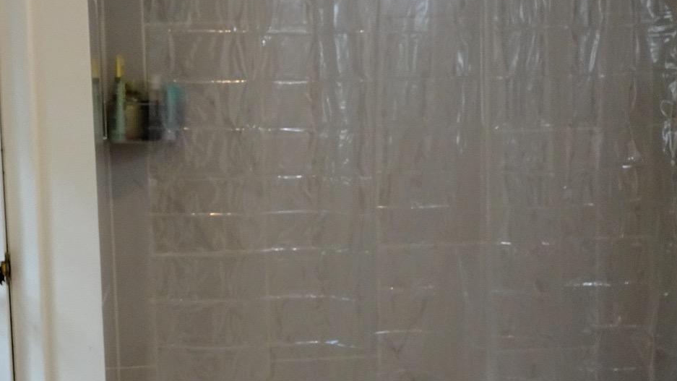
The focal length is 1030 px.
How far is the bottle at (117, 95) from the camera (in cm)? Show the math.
Edges: (122, 58), (117, 143)
Physical size: about 21.7 cm
Size in pixels = sqrt((122 - 117)^2 + (143 - 58)^2) = 85 px
Distance = focal length * physical size / size in pixels = 1030 * 21.7 / 85 = 263.0 cm
